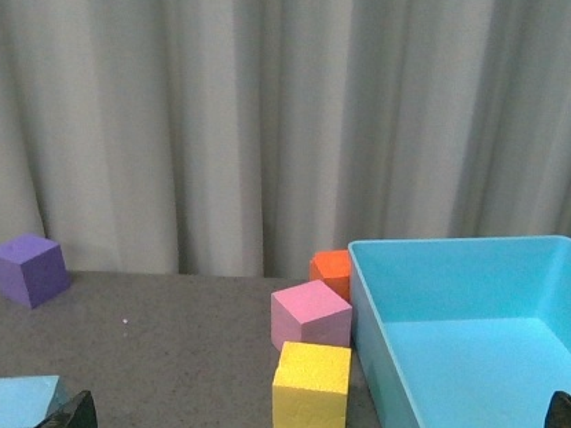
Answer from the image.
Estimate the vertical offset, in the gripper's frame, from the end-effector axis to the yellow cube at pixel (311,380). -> It's 21.7 cm down.
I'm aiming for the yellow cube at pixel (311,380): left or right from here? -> Easy: right.
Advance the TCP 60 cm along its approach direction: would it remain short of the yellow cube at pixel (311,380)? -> No
